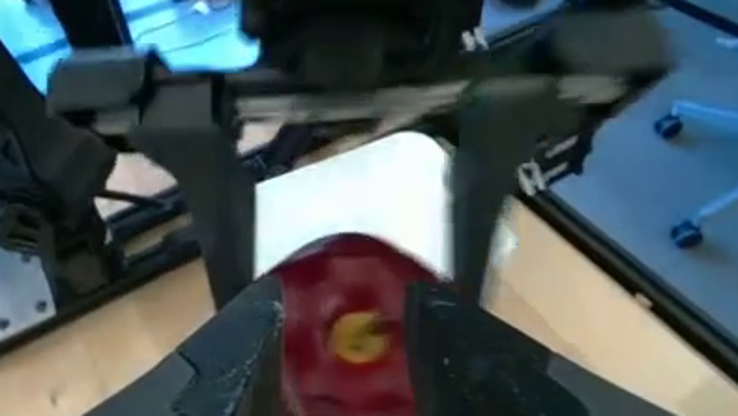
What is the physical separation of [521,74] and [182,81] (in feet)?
0.338

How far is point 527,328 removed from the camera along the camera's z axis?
480mm

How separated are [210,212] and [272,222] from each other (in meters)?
0.287

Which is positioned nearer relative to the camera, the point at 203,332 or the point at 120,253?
the point at 203,332

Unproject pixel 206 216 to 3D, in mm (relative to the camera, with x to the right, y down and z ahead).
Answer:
(-48, 2, 175)

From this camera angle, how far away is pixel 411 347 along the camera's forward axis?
103 mm

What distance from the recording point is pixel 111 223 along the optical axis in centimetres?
50.9

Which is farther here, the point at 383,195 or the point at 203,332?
the point at 383,195

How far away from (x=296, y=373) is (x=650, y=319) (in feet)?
1.341

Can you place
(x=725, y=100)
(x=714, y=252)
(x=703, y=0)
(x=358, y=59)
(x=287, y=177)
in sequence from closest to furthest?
(x=358, y=59) < (x=287, y=177) < (x=714, y=252) < (x=725, y=100) < (x=703, y=0)

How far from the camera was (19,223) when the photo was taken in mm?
388

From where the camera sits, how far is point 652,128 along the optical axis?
1830 millimetres

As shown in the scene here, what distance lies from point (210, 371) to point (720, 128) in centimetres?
196.1

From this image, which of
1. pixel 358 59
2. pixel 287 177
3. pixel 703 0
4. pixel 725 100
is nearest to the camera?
pixel 358 59

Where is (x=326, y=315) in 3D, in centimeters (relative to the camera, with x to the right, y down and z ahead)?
(-1.1, 2.8, 15.7)

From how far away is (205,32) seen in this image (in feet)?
7.716

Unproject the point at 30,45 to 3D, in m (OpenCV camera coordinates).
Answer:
(-1.333, -0.640, 2.209)

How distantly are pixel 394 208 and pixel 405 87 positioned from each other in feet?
1.009

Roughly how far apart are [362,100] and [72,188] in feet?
0.925

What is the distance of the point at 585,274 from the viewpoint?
1.689 feet

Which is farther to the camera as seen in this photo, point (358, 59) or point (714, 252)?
point (714, 252)

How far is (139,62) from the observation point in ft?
0.563

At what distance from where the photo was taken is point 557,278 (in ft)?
1.683
